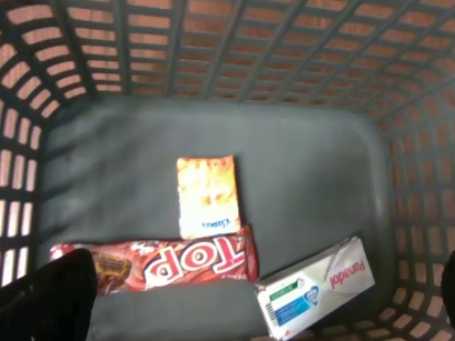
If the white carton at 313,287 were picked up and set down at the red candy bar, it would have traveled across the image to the left.
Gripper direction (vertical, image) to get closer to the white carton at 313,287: down.
